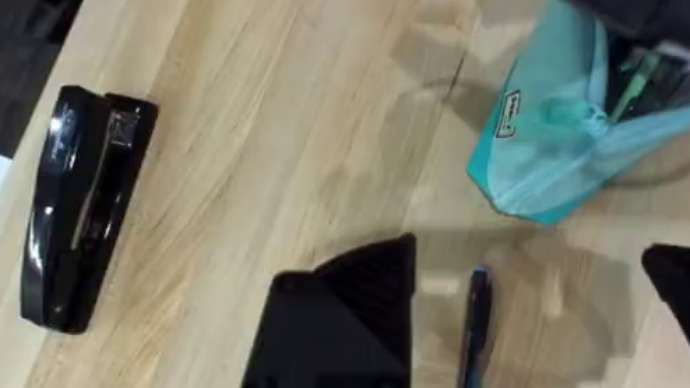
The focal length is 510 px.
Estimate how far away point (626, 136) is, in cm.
28.7
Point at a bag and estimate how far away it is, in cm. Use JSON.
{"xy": [560, 133], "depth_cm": 28.4}
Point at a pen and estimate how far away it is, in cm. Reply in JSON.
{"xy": [472, 332], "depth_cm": 35.7}
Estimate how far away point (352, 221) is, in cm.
37.9
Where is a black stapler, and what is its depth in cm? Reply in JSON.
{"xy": [81, 205], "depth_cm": 36.1}
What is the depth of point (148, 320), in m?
0.38
